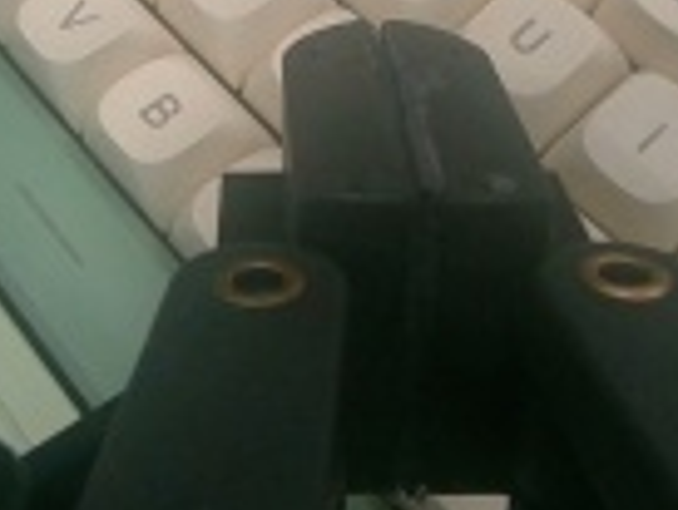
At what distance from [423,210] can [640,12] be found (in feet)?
0.204

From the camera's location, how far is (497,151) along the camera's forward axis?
0.081 m

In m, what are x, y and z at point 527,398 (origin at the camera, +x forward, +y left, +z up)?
(0.079, -0.013, -0.010)

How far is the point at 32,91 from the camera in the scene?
0.444ft

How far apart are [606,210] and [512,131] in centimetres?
4.1

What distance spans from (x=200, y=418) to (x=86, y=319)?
0.205 ft

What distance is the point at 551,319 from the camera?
0.232 ft

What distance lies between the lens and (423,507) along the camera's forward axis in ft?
0.360

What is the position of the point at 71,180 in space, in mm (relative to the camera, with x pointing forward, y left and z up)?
(126, 32, 9)

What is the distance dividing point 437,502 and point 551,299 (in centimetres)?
4.3

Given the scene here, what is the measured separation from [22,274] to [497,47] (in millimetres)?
62

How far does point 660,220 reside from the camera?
118 mm

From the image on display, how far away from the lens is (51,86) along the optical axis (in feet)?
0.437

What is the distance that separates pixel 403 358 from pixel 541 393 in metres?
0.011

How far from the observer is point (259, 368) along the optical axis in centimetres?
6.5

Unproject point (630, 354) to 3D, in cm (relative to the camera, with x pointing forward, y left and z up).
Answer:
(6.6, -1.7, -0.6)

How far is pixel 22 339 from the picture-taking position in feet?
0.407

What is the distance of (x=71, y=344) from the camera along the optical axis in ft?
0.394
